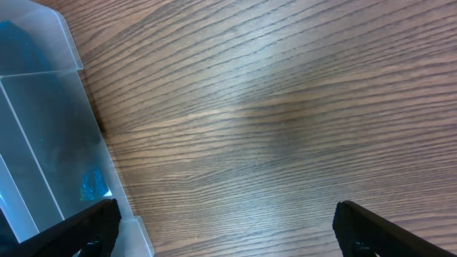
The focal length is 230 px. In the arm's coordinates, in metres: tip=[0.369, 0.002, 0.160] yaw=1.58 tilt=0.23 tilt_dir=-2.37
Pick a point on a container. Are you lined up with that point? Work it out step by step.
Container: at (46, 138)
Going straight down, the gripper lands at: (252, 120)
Offset right in the picture: about -0.202 m
Offset up in the picture: about -0.012 m
Picture right, in the arm's axes = (cos(yaw), sin(yaw)) = (cos(1.58), sin(1.58)) = (-0.009, 1.000)
Picture up, in the arm's axes = (-sin(yaw), cos(yaw)) = (-1.000, -0.009)
Move = offset right * picture right + offset up * picture up = -0.202 * (-0.009, 1.000) + (-0.012) * (-1.000, -0.009) = (0.014, -0.202) m
Goal = tip + move = (0.369, 0.002) + (0.014, -0.202) = (0.383, -0.200) m
Distance to move = sqrt(0.014^2 + (-0.202)^2) = 0.202 m
Lined up (within 0.02 m)? 0.202 >= 0.02, so no
